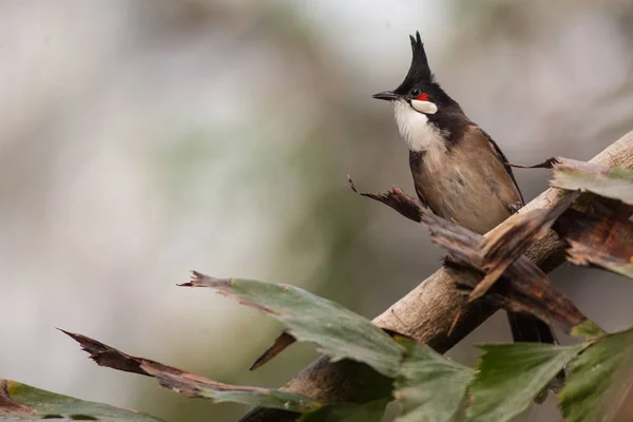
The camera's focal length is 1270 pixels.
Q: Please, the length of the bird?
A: 180 mm.
